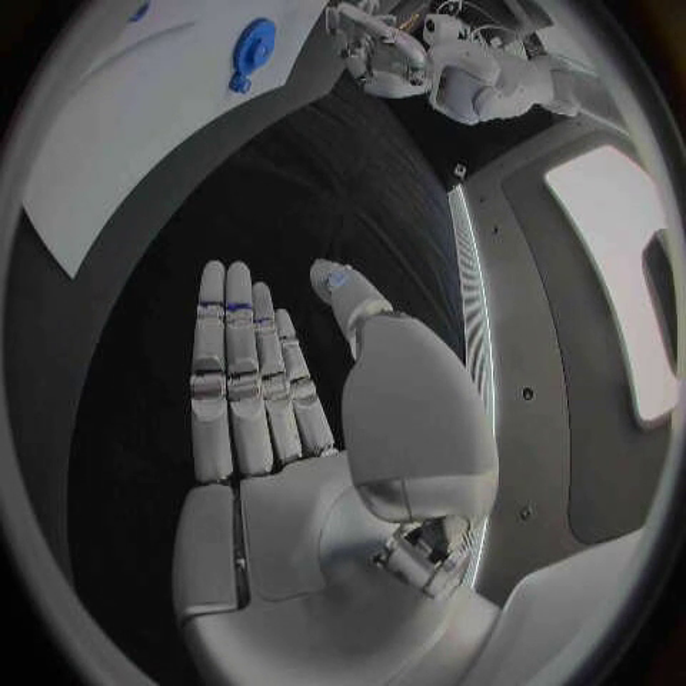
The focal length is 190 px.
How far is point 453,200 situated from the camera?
6.711 ft

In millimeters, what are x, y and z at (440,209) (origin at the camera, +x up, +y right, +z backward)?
(1156, 1118, -1736)

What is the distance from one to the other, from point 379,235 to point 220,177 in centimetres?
74.1

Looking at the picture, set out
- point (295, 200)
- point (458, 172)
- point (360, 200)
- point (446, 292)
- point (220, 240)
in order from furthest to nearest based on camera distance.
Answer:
point (458, 172)
point (446, 292)
point (360, 200)
point (295, 200)
point (220, 240)

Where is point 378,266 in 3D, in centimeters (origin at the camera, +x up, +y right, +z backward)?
(28.2, 18.7, -85.8)

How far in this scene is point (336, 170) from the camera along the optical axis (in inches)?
32.83

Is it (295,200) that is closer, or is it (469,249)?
(295,200)

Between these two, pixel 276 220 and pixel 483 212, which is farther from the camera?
pixel 483 212

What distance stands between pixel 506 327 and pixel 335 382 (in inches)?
59.07

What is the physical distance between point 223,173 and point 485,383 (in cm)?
181.3

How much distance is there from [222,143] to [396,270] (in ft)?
2.868

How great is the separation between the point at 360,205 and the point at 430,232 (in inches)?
32.18

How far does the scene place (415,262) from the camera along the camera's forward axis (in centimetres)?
108.7

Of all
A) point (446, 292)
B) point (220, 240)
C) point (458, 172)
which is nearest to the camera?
point (220, 240)

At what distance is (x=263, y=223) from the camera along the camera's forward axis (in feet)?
1.851

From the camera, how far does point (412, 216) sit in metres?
1.220

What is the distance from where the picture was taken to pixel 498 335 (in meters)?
1.258

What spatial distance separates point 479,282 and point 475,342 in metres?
0.521

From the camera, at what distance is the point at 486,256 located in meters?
1.506

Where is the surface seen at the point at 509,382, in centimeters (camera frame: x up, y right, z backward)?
(-23.6, 127.0, -108.5)

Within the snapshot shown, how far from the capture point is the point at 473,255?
1.617 m

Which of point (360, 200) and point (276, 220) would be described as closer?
point (276, 220)

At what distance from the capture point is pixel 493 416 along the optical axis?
1114 mm
